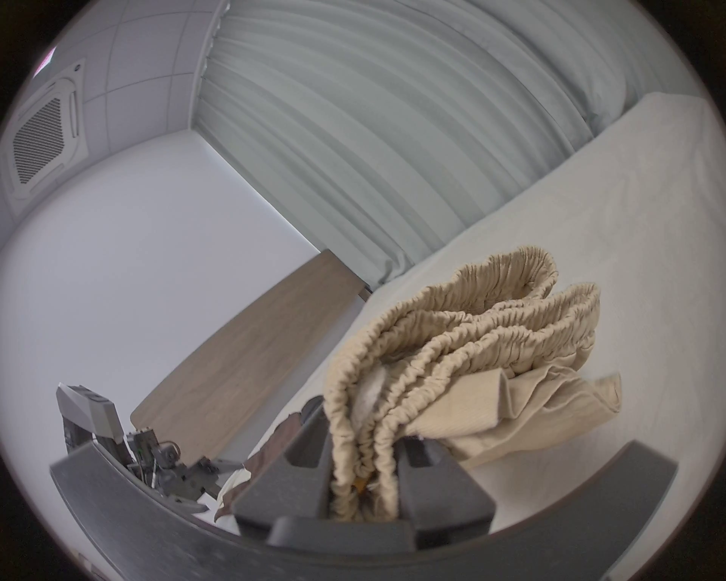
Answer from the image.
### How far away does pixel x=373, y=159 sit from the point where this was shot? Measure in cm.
I'd say 86.0cm.

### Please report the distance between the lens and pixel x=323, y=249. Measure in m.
Roughly 1.357m.

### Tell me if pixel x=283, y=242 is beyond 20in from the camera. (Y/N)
Y

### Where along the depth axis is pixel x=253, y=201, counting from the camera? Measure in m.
I'd estimate 1.298m.

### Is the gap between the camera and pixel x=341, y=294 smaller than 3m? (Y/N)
Y

